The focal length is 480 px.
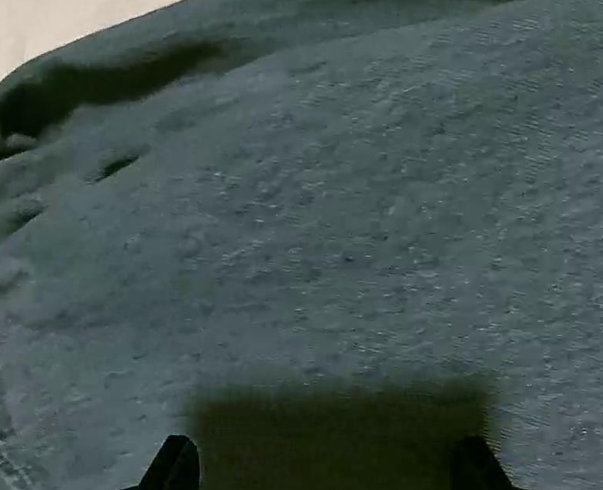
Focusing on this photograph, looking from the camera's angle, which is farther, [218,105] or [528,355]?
[218,105]

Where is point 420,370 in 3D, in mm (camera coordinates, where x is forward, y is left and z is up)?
(128, -34, -35)

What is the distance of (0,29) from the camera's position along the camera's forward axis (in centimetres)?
24.1

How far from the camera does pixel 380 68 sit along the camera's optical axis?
13.5 cm

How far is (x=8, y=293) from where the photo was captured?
17.0 centimetres

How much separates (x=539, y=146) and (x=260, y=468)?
0.131 metres

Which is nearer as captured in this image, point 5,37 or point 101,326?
point 101,326

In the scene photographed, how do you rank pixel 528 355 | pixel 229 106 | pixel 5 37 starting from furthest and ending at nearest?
pixel 5 37 > pixel 229 106 > pixel 528 355

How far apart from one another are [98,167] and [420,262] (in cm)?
12.2

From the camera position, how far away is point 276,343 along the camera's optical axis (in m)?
0.143

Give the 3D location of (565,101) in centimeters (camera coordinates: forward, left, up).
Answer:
(12.2, -7.7, 4.6)

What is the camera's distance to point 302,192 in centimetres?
13.9

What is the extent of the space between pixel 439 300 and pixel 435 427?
37mm

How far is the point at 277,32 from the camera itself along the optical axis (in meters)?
0.153

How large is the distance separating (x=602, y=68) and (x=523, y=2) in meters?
0.032

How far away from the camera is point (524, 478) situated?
0.372ft

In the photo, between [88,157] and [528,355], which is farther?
[88,157]

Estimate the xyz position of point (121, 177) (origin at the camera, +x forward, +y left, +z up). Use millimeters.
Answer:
(161, 64, 26)

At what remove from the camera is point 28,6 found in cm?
23.3

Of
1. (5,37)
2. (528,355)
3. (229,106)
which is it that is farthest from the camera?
(5,37)

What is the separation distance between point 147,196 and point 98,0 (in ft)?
0.447

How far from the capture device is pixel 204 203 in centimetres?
14.6

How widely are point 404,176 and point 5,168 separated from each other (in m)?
0.165
